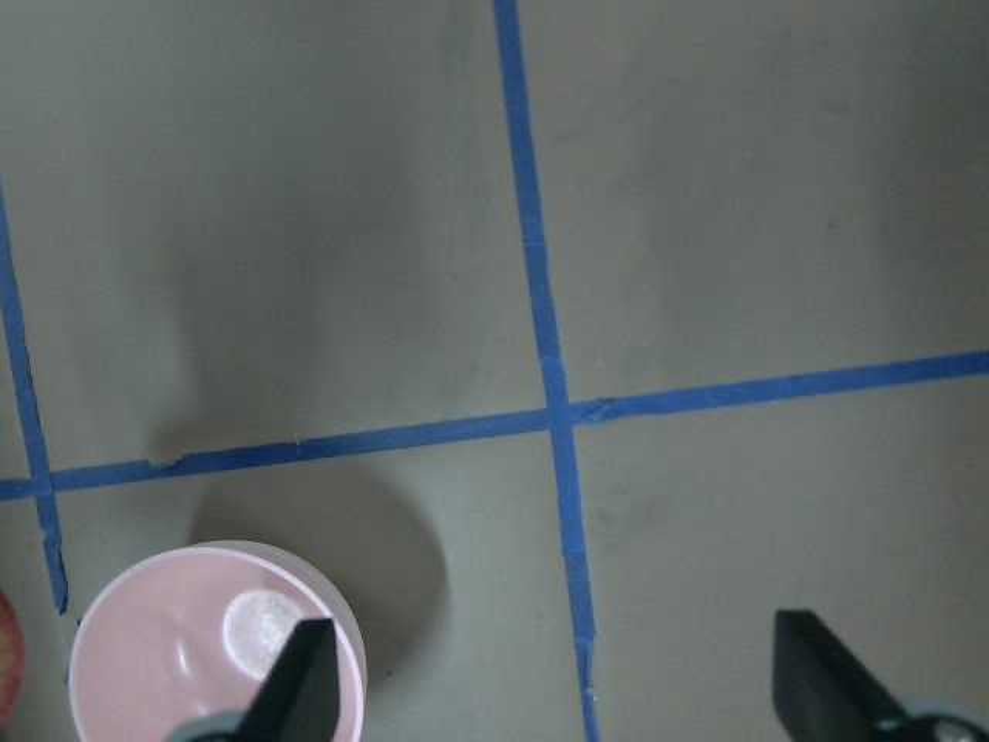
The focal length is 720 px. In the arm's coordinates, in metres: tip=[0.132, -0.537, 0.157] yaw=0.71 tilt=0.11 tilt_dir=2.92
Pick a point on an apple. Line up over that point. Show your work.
Apple: pixel (11, 640)
Where the gripper would land: (551, 496)
Error right in the image ≈ -0.174 m
Error up in the image ≈ -0.026 m
Image right, in the arm's axes = (cos(yaw), sin(yaw)) = (cos(0.71), sin(0.71)) = (0.758, 0.652)
Image up, in the arm's axes = (-sin(yaw), cos(yaw)) = (-0.652, 0.758)
Move = error right · image right + error up · image up = -0.174 · (0.758, 0.652) + (-0.026) · (-0.652, 0.758) = (-0.115, -0.133) m
Target = tip + move = (0.132, -0.537) + (-0.115, -0.133) = (0.017, -0.670) m
Distance to move = √((-0.115)² + (-0.133)²) = 0.176 m
Lined up already (within 0.02 m)? 0.176 ≥ 0.02, so no
